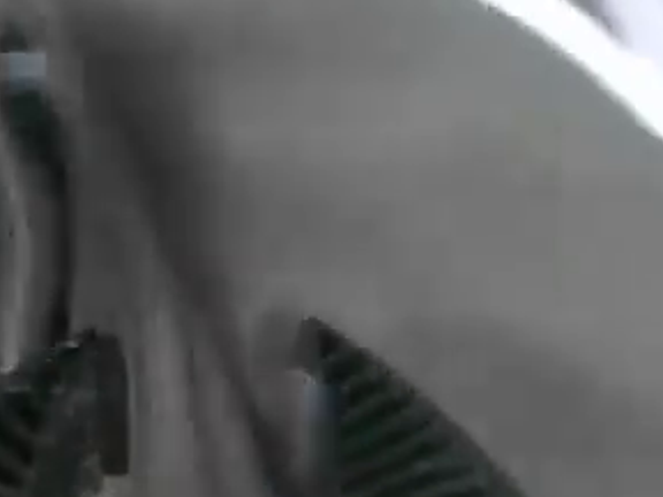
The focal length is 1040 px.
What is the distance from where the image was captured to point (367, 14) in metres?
0.122

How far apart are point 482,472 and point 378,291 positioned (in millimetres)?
36

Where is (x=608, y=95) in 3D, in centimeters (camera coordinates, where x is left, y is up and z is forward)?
(-3.1, 1.7, 12.4)

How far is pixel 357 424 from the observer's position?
0.114 meters

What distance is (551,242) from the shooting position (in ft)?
0.437

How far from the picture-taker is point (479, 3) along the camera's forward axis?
0.120 meters

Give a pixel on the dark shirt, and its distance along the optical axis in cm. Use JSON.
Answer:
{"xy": [493, 261], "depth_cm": 13.5}

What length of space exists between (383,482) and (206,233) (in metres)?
0.046

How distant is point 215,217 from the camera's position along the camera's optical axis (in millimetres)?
136

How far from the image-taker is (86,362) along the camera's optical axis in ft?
0.410

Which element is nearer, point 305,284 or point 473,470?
point 473,470

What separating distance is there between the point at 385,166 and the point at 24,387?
0.168ft

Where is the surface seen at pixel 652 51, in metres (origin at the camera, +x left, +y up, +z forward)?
(-0.035, 0.022, 0.121)

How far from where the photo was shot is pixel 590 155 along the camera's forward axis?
12.8 centimetres

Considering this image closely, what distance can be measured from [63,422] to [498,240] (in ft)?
0.189

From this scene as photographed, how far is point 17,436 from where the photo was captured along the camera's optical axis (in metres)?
0.108

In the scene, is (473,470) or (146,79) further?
(146,79)
